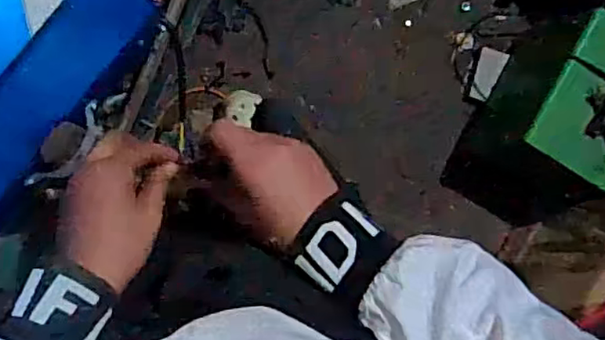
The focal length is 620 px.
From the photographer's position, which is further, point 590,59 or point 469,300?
point 590,59

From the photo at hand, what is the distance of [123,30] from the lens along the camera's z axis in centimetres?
43.0

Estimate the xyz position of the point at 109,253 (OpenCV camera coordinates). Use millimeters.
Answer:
(-130, 55, 416)

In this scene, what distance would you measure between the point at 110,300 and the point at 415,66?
3.849ft

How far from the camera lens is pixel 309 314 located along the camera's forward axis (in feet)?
1.496

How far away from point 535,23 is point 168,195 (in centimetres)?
114.1

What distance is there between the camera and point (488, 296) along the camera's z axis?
42.3 cm

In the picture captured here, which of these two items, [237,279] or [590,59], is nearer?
[237,279]

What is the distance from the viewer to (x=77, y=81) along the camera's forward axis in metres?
0.424

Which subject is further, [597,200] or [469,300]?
[597,200]

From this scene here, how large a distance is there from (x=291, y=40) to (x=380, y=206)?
0.443 m

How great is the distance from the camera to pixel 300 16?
55.42 inches

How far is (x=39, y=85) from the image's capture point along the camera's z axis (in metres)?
0.411

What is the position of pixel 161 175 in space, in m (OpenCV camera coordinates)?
(-0.111, 0.004, 0.484)

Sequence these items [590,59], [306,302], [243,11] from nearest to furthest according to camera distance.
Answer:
[306,302] < [590,59] < [243,11]

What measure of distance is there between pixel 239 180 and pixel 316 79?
100.3 cm

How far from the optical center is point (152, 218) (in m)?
0.470

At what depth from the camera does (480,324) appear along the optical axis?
16.18 inches

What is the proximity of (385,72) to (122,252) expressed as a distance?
1.130 meters

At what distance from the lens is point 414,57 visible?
4.809 feet

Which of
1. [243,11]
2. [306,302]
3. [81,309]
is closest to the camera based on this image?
[81,309]

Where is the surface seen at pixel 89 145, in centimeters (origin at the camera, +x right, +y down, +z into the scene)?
(-15.9, -1.8, 45.2)

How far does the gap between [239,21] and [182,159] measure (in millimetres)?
924
